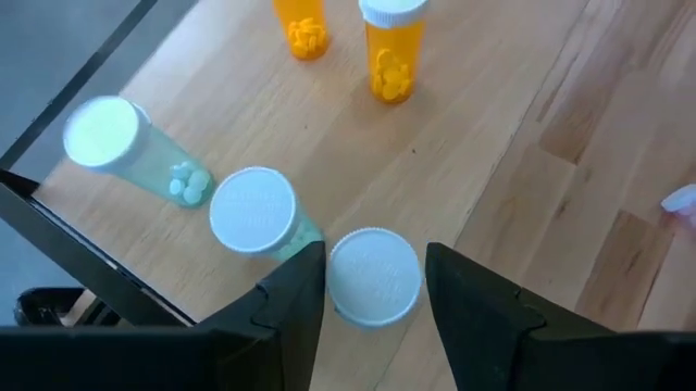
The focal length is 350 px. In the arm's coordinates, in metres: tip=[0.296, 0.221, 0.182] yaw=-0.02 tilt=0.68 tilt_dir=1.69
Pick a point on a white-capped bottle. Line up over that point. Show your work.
White-capped bottle: pixel (373, 276)
Where the gripper would land: (383, 259)
Error right in the picture ~ -0.002 m
Error up in the picture ~ -0.007 m
Picture right, in the arm's axes = (cos(yaw), sin(yaw)) = (cos(-0.02), sin(-0.02)) = (1.000, -0.020)
Picture up, in the arm's axes = (-sin(yaw), cos(yaw)) = (0.020, 1.000)
Move = error right * picture right + error up * picture up = -0.002 * (1.000, -0.020) + (-0.007) * (0.020, 1.000) = (-0.002, -0.007) m
New position = tip + move = (0.296, 0.221) + (-0.002, -0.007) = (0.294, 0.214) m
Distance to move = sqrt((-0.002)**2 + (-0.007)**2) = 0.007 m
Lined up to begin with (within 0.02 m)? 0.007 < 0.02, so yes
